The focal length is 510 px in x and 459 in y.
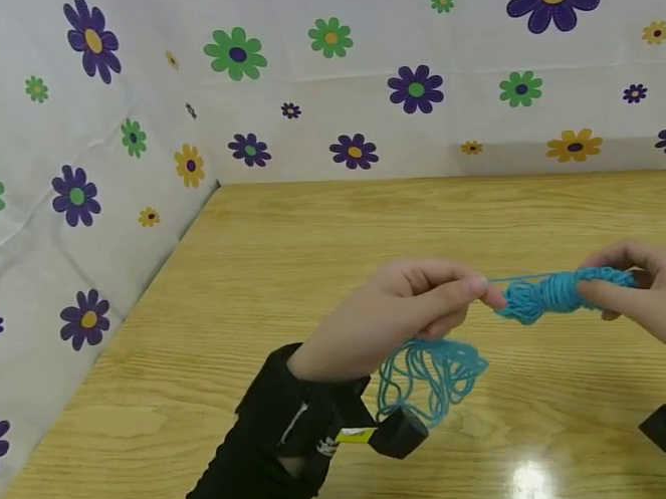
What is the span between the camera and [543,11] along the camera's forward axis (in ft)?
1.699

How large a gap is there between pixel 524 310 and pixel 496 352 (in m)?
0.131

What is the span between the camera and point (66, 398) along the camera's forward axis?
579 mm

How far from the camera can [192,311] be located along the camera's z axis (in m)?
0.639

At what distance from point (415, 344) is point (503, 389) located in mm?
169

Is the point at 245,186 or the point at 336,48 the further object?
the point at 245,186

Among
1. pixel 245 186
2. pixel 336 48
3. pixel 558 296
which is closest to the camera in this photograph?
pixel 558 296

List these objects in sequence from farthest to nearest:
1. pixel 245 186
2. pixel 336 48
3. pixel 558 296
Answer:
pixel 245 186, pixel 336 48, pixel 558 296

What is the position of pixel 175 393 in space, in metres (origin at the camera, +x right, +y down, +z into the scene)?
(-0.150, 0.157, 0.545)

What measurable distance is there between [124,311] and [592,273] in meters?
0.531

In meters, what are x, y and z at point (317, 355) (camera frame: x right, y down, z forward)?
(-0.008, 0.067, 0.301)

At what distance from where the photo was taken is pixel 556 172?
672mm

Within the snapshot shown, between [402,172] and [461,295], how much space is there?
1.579 feet

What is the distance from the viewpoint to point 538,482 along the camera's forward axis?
1.264 feet

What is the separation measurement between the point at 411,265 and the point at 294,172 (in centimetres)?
51.5

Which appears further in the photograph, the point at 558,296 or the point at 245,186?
the point at 245,186

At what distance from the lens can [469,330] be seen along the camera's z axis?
0.518 metres

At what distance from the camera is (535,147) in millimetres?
646

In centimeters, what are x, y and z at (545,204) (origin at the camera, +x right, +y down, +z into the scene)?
(27.7, -6.5, 63.5)

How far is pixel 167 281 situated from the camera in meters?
0.698

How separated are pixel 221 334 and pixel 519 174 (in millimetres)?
449

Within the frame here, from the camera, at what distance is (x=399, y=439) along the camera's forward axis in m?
0.317
